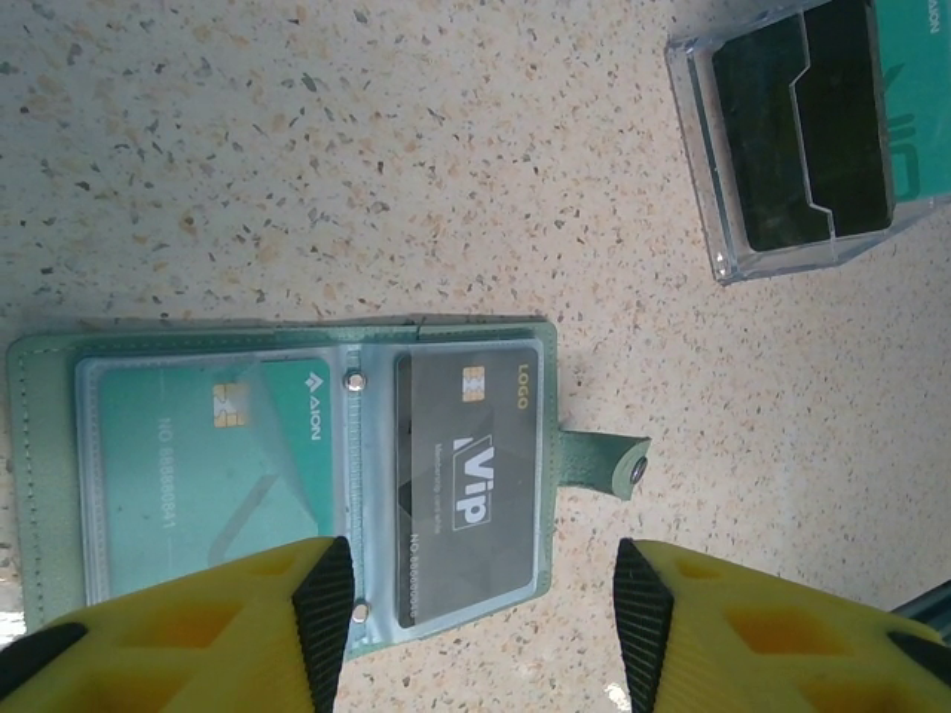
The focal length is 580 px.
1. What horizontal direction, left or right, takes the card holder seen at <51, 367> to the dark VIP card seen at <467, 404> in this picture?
right
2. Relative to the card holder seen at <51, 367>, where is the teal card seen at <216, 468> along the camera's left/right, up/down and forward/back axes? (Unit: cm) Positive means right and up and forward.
[3.3, -2.6, 1.2]
